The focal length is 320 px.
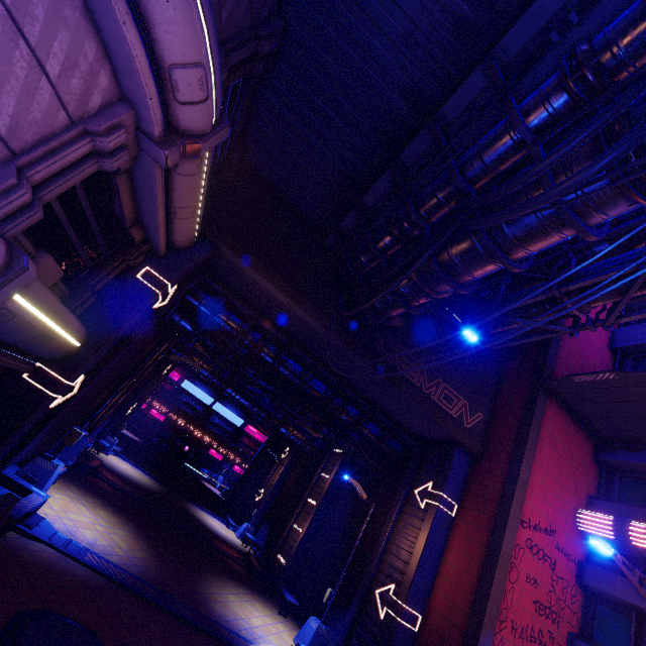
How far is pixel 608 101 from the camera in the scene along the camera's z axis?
5723mm

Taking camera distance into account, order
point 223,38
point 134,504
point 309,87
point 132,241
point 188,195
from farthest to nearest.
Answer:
point 134,504, point 132,241, point 309,87, point 188,195, point 223,38

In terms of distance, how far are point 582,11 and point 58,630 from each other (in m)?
14.1

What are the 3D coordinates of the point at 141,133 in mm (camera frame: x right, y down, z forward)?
(-3368, -3518, 6004)

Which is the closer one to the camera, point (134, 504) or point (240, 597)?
point (240, 597)

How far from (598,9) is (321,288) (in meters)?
9.29

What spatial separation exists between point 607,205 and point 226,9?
26.6 ft

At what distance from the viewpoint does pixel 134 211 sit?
28.5ft

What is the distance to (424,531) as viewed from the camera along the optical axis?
12.1m

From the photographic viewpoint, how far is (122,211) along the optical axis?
827 cm

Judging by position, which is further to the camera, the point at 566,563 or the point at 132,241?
the point at 566,563

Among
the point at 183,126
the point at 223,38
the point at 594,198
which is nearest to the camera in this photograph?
the point at 594,198

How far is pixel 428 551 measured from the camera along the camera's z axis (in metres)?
11.7

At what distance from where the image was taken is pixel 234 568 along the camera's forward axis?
16.3 metres

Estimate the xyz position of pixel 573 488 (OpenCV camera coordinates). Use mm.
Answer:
(9828, 6467, 12656)

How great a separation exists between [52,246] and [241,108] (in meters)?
6.52

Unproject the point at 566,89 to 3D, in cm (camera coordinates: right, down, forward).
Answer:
(406, -389, 538)

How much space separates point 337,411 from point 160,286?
960cm

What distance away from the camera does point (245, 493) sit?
1321 inches

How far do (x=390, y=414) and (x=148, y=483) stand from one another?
17305mm

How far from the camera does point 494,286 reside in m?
15.8

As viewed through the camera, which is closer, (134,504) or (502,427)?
(502,427)

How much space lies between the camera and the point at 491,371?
50.6 ft
